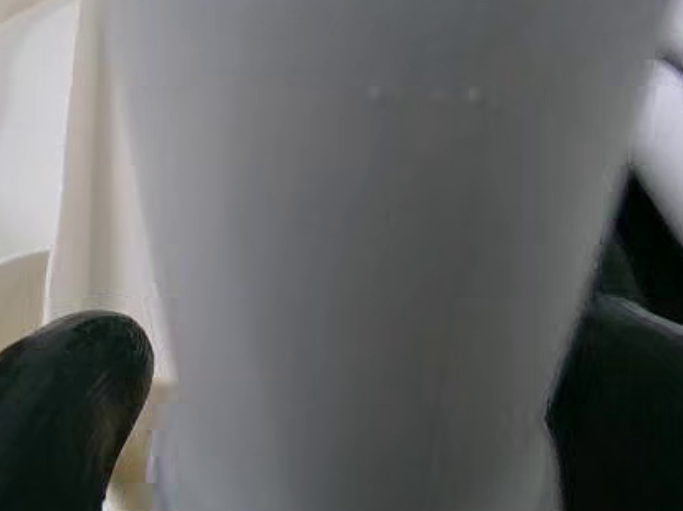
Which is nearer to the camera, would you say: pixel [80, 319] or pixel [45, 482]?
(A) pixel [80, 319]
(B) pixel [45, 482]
(B)
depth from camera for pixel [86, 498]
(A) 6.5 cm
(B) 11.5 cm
(A)
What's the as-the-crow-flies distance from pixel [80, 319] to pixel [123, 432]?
1.6 cm
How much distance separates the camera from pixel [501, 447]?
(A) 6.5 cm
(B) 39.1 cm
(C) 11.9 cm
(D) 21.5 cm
(A)
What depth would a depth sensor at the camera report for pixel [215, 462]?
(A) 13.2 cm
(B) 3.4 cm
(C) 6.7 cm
(C)
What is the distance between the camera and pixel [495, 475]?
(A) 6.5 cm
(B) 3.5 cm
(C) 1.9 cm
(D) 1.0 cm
(A)
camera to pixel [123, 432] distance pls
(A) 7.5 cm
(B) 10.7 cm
(A)
